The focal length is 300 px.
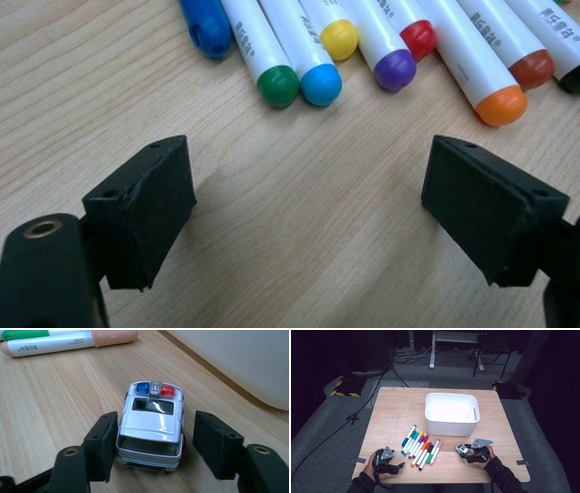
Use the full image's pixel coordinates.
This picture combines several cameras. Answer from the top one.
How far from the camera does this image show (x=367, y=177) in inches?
4.10

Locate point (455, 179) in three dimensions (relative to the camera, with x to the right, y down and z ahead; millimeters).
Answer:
(44, 4, 79)

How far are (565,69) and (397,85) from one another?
0.067 m

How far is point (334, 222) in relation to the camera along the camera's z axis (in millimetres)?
98

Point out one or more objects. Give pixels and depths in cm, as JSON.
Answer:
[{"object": "marker caps", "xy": [383, 41], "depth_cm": 11.2}]

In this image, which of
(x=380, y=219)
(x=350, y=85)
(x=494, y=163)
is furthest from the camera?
(x=350, y=85)

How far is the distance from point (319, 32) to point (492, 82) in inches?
2.59

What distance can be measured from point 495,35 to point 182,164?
0.417 feet

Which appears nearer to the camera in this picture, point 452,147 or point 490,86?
point 452,147

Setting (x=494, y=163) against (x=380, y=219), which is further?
(x=380, y=219)

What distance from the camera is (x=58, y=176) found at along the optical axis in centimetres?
10.4

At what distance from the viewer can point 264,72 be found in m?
0.107

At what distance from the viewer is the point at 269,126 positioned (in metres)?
0.113

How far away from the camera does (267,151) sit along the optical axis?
0.355 feet

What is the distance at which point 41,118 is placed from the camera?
113 millimetres

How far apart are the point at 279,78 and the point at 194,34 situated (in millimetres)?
42

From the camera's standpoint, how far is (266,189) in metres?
0.102

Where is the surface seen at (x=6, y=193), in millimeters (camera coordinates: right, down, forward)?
(-97, 10, 101)
